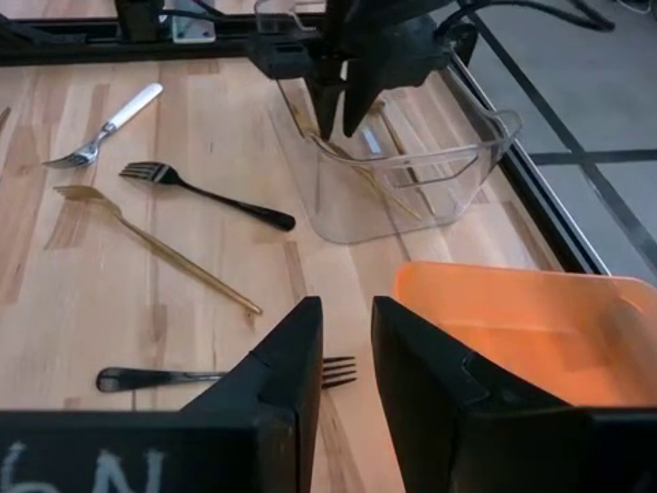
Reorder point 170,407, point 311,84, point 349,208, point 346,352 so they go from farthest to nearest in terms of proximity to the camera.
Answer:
point 349,208 → point 311,84 → point 346,352 → point 170,407

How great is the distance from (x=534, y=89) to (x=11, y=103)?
2.194 meters

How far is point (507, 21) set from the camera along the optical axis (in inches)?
99.31

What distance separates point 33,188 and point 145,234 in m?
0.123

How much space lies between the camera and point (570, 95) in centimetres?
211.7

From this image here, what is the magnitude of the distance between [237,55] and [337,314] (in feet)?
1.245

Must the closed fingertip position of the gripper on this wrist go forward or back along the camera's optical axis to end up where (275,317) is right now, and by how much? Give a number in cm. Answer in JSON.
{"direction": "forward", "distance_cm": 23.0}

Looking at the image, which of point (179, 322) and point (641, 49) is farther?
point (641, 49)

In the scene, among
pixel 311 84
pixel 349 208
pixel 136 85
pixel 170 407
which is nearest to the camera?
pixel 170 407

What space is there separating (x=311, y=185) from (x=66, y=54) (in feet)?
1.138

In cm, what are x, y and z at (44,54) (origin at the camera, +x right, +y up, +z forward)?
(-33.3, 22.5, 50.4)

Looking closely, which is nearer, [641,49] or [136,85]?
[136,85]

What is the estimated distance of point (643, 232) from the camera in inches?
63.58

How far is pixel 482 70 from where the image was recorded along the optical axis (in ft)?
7.154

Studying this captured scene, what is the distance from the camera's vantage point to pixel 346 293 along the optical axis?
0.359 m

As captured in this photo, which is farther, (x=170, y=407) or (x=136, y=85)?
(x=136, y=85)

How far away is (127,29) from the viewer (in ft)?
1.680

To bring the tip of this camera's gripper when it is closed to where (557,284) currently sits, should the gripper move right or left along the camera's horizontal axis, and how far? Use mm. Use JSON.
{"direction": "right", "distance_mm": 152}

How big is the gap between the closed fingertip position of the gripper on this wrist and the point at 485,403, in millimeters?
50

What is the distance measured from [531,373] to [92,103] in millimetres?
499

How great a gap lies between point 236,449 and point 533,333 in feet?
1.180

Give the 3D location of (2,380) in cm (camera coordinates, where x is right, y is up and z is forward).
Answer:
(-22.0, -9.0, 29.0)

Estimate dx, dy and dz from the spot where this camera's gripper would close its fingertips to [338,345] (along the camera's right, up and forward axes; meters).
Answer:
(0.000, -0.056, 0.221)

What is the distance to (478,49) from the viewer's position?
2.297m

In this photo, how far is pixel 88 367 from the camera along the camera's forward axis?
0.989 ft

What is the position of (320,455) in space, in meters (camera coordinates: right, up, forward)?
(-0.005, -0.133, 0.284)

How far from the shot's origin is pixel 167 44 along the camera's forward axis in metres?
0.529
